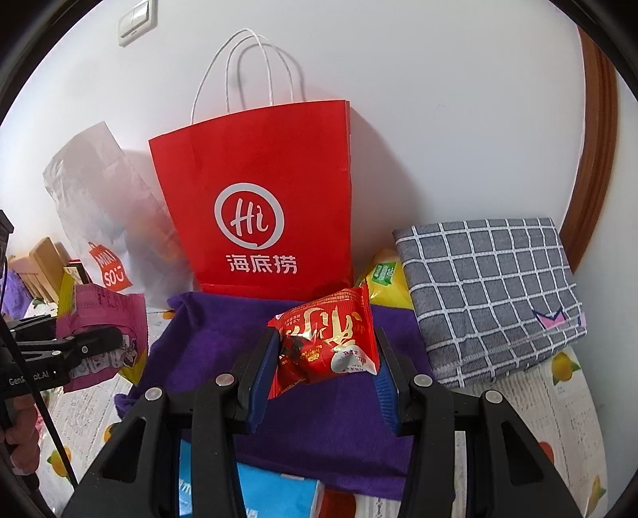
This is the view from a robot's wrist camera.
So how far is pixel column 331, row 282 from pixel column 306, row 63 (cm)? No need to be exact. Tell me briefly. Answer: Around 29 centimeters, point to point.
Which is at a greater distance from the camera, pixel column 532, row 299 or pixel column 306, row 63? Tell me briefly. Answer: I think pixel column 532, row 299.
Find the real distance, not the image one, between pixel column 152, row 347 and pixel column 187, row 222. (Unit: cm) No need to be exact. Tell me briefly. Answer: Straight line: 17 centimeters.
